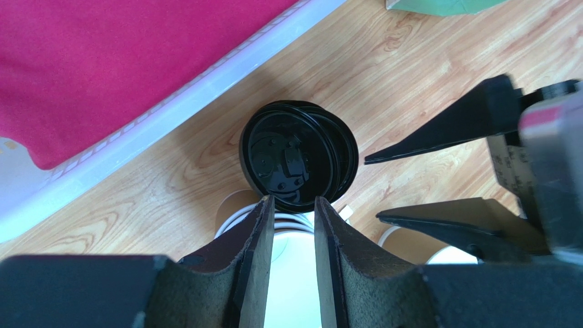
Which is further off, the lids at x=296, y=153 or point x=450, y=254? point x=450, y=254
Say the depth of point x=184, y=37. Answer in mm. 195 millimetres
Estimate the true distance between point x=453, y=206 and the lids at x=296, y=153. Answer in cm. 12.5 centimetres
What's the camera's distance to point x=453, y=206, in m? 0.197 metres
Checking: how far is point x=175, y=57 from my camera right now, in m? 0.195 metres
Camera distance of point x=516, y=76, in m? 0.424 metres
